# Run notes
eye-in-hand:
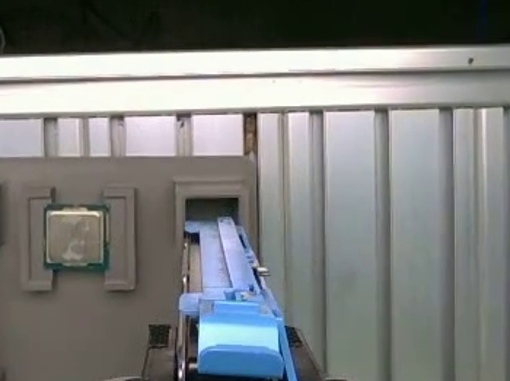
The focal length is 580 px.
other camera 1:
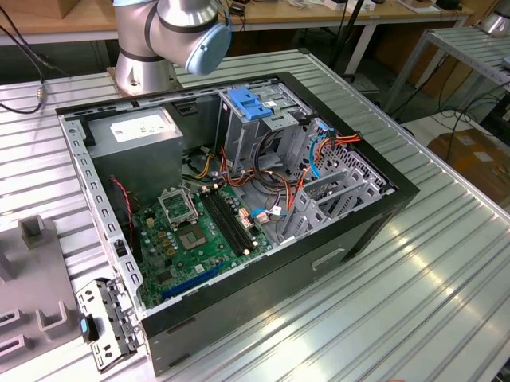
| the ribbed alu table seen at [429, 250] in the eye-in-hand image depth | 0.350 m |
